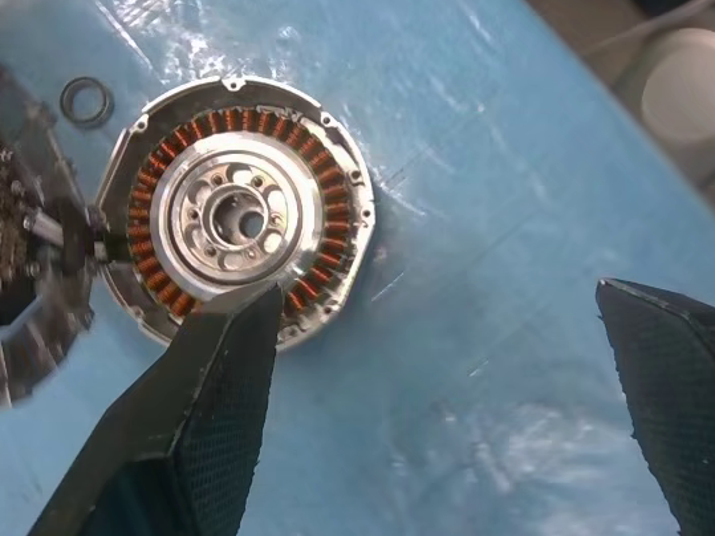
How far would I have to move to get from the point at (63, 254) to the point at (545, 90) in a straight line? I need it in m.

0.180

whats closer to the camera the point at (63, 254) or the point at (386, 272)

point at (63, 254)

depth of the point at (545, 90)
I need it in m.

0.205

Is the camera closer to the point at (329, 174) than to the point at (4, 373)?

Nope.

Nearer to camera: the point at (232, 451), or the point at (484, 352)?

point at (232, 451)

